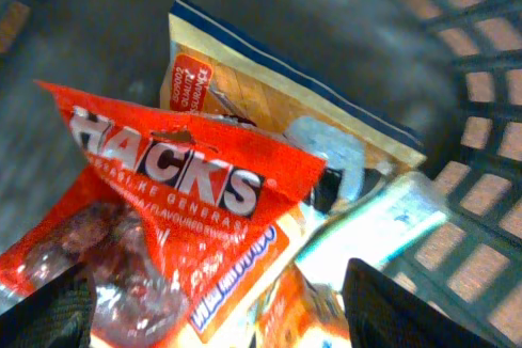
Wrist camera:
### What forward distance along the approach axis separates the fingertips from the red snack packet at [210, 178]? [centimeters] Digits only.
5.9

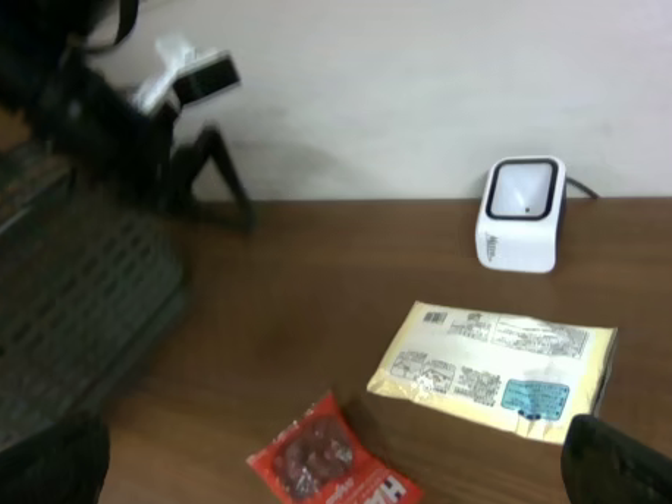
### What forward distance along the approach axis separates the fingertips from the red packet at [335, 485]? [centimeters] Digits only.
23.3

